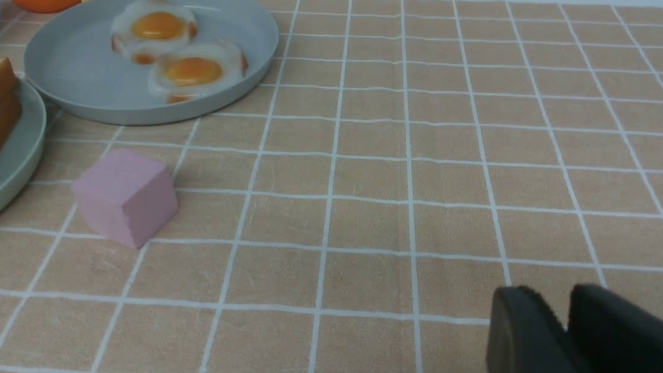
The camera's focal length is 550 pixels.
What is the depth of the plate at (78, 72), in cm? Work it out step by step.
Physical size ≈ 18.1 cm
Opposite edges: (24, 66), (276, 45)
Apparent size = sqrt((276 - 24)^2 + (66 - 45)^2) = 253 px
Distance = focal length * physical size / apparent size = 550 * 18.1 / 253 = 39.3 cm
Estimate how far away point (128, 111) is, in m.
0.36
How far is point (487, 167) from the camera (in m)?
0.34
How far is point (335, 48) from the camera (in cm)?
45.3
